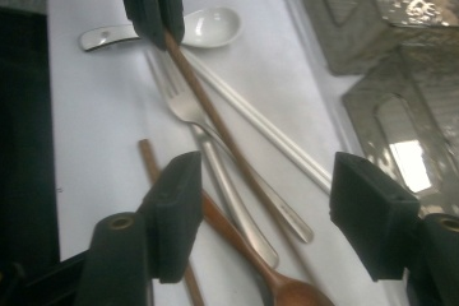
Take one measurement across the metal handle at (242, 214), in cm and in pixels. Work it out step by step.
True size ~ 12.3 cm
Edge pixels: (191, 125), (272, 266)
Apparent size = sqrt((272 - 191)**2 + (266 - 125)**2) = 163 px
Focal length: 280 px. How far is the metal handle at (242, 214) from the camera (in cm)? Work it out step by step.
Depth = focal length * true size / apparent size = 280 * 12.3 / 163 = 21.1 cm
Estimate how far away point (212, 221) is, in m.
0.197
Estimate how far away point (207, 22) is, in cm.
25.3
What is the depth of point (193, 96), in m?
0.226
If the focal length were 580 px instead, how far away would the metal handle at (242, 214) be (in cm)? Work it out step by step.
Depth = focal length * true size / apparent size = 580 * 12.3 / 163 = 43.8 cm
